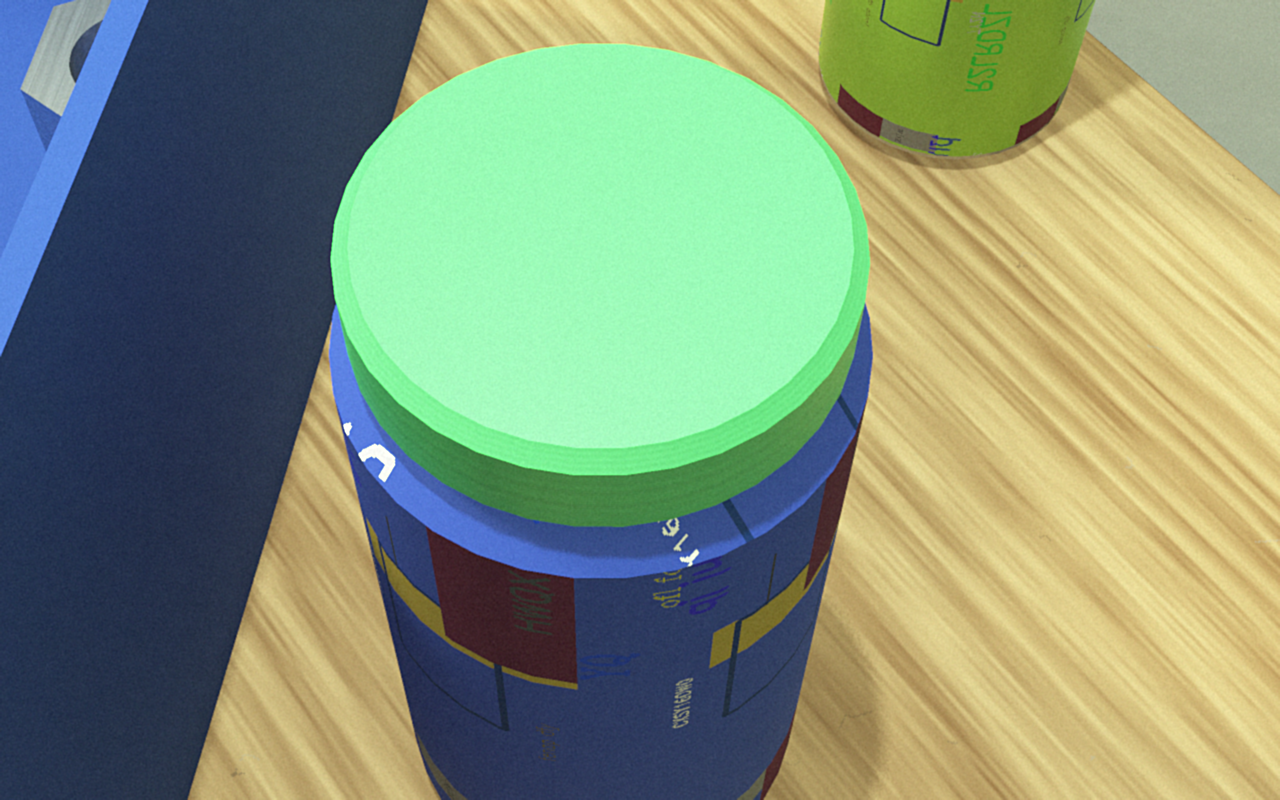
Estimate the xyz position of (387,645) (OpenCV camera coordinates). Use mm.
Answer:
(-44, 43, 315)

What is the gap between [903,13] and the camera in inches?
13.44

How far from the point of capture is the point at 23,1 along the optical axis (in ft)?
1.283

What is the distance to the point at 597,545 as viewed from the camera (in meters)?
0.195

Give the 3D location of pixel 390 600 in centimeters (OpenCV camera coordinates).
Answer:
(-3.3, 2.6, 23.7)

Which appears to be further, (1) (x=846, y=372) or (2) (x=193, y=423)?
(2) (x=193, y=423)

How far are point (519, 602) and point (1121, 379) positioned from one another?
18.0 centimetres

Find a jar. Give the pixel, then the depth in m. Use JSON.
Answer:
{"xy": [601, 417], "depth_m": 0.183}

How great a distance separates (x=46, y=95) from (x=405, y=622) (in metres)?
0.168

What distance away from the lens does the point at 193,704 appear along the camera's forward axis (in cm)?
29.5

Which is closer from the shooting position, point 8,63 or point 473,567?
point 473,567

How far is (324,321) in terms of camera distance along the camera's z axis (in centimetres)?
34.6

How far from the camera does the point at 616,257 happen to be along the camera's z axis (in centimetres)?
19.4

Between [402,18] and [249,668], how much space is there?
14.2cm

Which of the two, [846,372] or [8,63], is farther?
[8,63]

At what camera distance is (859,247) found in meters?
0.196

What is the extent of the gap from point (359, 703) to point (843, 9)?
164mm

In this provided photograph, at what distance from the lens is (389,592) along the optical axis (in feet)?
0.769
